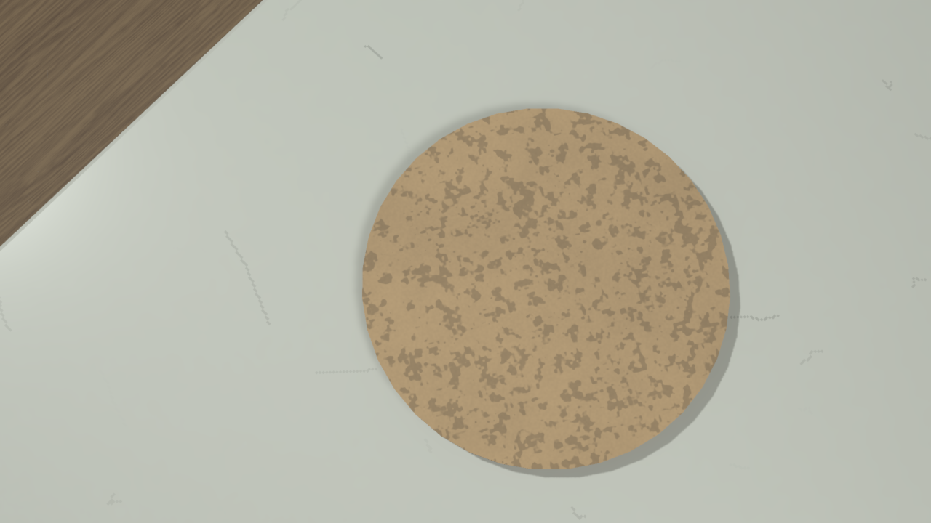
Estimate the distance from the camera to the spot at (471, 193). Tell me briefly. Roughly 25.0 centimetres from the viewpoint.
Report the depth value at the coaster located at (545, 288). Tell me briefly. Depth: 24.5 centimetres.
Are the camera and the spot at (529, 329) more than 10 centimetres apart? yes
What's the distance from my viewpoint to the spot at (775, 83)? Tell me briefly. Maybe 26.1 centimetres.
What's the depth to the spot at (645, 391)? Answer in a sentence. It's roughly 24.0 centimetres from the lens.
What is the distance between the camera and the spot at (408, 296)? Tell me briefly. Estimated at 24.5 centimetres.
